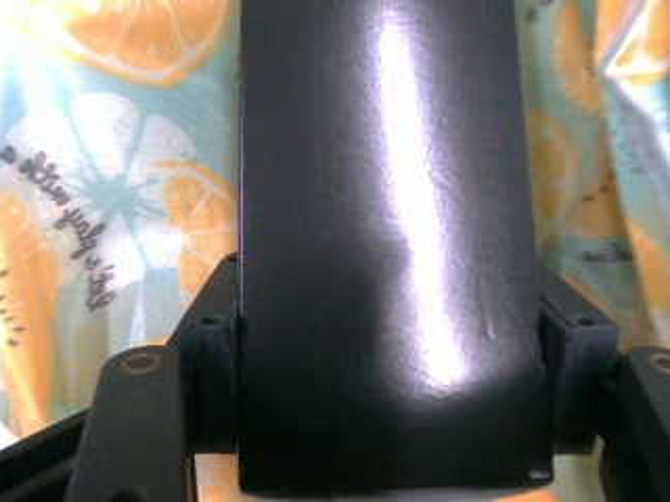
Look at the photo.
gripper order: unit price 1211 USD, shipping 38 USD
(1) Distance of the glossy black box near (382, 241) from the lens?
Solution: approx. 8.1 cm
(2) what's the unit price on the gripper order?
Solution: The unit price is 1211 USD.
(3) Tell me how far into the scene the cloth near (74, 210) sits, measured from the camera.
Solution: approx. 8.8 cm
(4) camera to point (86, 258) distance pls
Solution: approx. 9.0 cm
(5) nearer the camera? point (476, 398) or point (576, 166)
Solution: point (476, 398)
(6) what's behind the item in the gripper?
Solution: A fabric-like sheet with a citrus print is behind it.
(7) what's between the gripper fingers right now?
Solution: A shiny black rectangular object is between the fingers.
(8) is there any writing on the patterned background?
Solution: Yes, there is some dark cursive lettering on it.
